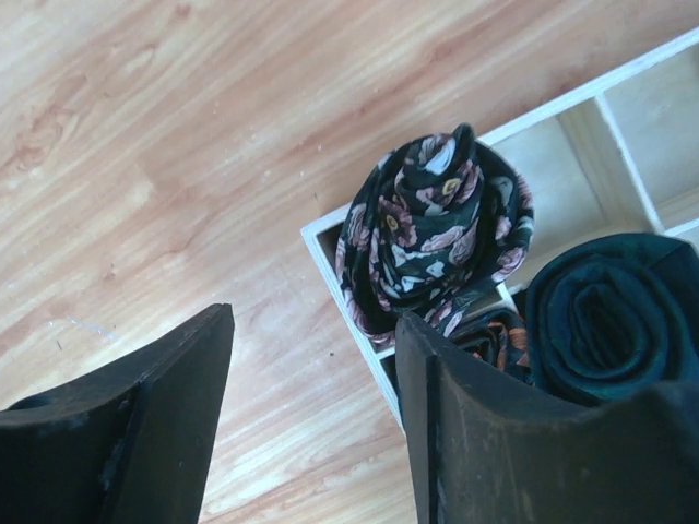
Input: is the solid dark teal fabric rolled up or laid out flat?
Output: It's rolled up into a coil.
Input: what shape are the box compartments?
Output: They look rectangular, separated by thin straight dividers.
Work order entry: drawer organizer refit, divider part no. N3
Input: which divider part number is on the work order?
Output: The divider part number is N3.
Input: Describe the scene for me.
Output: A pale divided box sits on a light wood-grain surface, with rolled fabric items in some of its compartments. One is dark with a floral print, one is plain dark teal, and another patterned one is partly hidden. Two black gripper fingers reach in from the bottom of the frame.
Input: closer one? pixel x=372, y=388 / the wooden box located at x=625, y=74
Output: The wooden box located at x=625, y=74
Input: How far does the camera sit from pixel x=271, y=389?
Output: About 32.2 cm
